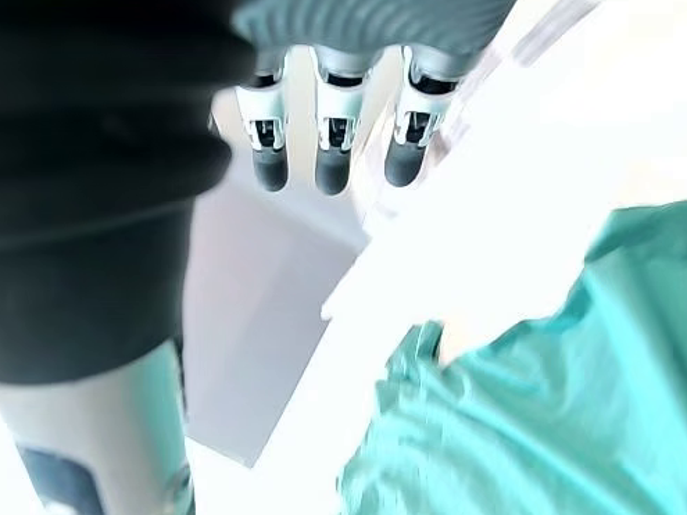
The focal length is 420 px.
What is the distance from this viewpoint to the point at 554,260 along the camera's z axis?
385 mm

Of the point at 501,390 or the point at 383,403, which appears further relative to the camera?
the point at 383,403

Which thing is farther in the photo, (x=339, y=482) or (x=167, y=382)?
(x=339, y=482)

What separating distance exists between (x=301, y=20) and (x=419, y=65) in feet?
0.194

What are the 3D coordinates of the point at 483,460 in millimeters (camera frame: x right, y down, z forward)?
(111, 161, 334)

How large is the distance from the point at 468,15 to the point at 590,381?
0.281 metres

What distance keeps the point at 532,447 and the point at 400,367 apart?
0.752 ft

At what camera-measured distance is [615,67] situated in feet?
1.354

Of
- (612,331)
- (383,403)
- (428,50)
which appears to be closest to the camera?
(428,50)

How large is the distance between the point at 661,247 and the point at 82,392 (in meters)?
0.317

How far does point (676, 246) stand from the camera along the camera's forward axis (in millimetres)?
267

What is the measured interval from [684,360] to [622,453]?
2.50 inches

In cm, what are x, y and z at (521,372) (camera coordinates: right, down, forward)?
(13.8, 9.1, 33.7)

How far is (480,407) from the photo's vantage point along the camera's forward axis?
0.349 meters

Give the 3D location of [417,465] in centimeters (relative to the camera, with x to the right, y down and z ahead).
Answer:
(7.2, 20.5, 40.8)

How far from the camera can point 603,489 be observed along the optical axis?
0.234 m

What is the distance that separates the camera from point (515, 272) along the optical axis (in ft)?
1.398

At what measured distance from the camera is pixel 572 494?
258mm

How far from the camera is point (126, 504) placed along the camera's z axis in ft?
0.198

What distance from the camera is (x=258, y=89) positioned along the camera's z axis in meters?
0.146

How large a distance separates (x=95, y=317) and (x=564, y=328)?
1.121ft

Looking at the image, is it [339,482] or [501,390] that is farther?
[339,482]

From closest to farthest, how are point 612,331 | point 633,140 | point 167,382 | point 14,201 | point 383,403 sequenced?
point 14,201, point 167,382, point 612,331, point 633,140, point 383,403
